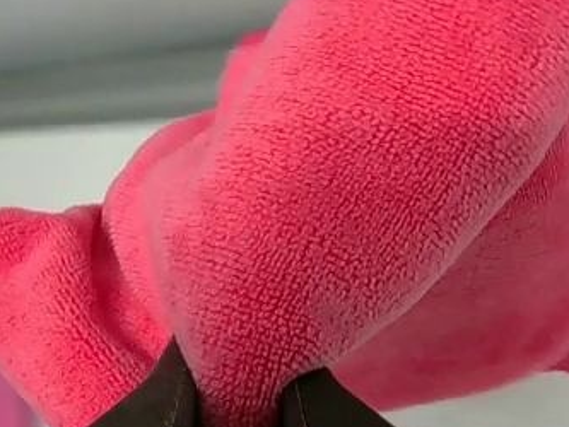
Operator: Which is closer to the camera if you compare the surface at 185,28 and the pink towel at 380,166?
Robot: The pink towel at 380,166
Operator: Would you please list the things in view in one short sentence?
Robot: A pink towel, the dark tips of a gripper, and a blurry grey and white background are in view.
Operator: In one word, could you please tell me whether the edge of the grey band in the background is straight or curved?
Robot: Straight
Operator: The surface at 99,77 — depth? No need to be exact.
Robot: 23 inches
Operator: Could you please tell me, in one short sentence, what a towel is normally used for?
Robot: A towel is normally used for drying or wiping things.
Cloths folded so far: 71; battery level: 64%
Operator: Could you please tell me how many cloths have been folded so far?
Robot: 71 cloths
